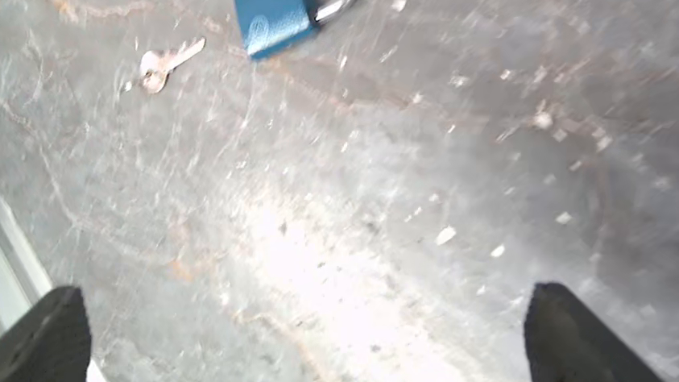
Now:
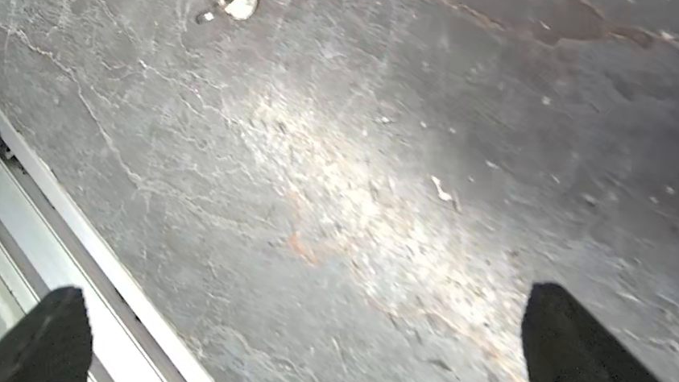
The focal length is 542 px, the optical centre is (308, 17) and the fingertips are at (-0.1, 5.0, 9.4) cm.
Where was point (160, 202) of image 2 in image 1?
[87, 236]
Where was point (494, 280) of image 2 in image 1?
[306, 288]
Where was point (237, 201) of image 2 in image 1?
[140, 232]
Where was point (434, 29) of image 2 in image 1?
[277, 96]
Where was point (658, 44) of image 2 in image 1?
[411, 105]
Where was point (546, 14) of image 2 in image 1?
[345, 85]
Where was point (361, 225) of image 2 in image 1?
[222, 248]
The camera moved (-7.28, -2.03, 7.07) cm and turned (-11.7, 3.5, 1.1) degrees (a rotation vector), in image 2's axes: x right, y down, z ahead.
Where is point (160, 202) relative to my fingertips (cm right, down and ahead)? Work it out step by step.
In image 1: (87, 236)
Lens distortion: small
With the camera's turn undone = (87, 236) rotated by (11.7, -3.5, -1.1) degrees = (65, 124)
Shift in x = 65 - 160 = -95 px
Pixels from centre = 65 - 308 = -243 px
Depth = (focal length · move right - pixels from centre · move ahead) / shift = (542 · (-7.28) - (-243) · 7.07) / (-95) = (-3945.76 - (-1718.01)) / (-95) = -2227.75 / (-95) = 23.4 cm
Right of the camera ≈ -6.4 cm
Down from the camera ≈ 7.5 cm
Offset = (right, down, depth) - fingertips = (-6.4, 7.5, 23.4) - (-0.1, 5.0, 9.4) = (-6.3, 2.5, 14.0) cm
Would closing now pinch that exact spot? no
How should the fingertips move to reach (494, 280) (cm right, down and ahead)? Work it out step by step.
In image 1: (306, 288)
Lens distortion: small
With the camera's turn undone = (306, 288) rotated by (11.7, -3.5, -1.1) degrees = (278, 161)
Shift in x = 278 - 494 = -216 px
Pixels from centre = 278 - 308 = -30 px
Depth = (focal length · move right - pixels from centre · move ahead) / shift = (542 · (-7.28) - (-30) · 7.07) / (-216) = (-3945.76 - (-212.1)) / (-216) = -3733.66 / (-216) = 17.3 cm
Right of the camera ≈ 6.0 cm
Down from the camera ≈ 7.9 cm
Offset = (right, down, depth) - fingertips = (6.0, 7.9, 17.3) - (-0.1, 5.0, 9.4) = (6.1, 2.9, 7.9) cm
Would closing now pinch that exact spot? no
